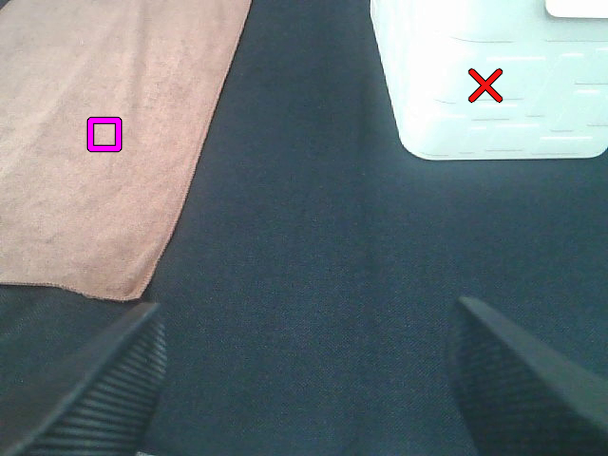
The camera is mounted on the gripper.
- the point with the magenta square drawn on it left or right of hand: Left.
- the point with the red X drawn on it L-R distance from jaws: Right 0.15 m.
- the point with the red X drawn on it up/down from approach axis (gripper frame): Up 0.03 m.
